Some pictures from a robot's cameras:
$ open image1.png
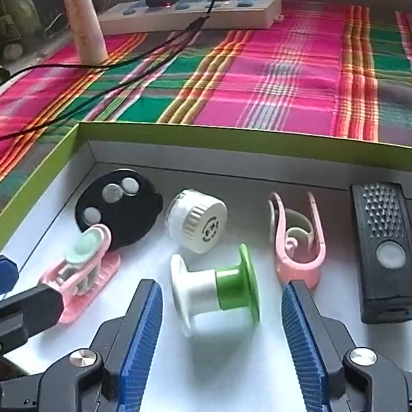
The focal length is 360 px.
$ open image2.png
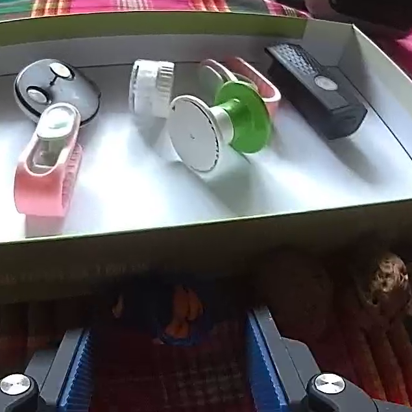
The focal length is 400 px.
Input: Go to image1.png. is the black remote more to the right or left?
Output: Right.
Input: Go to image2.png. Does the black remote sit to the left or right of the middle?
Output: Right.
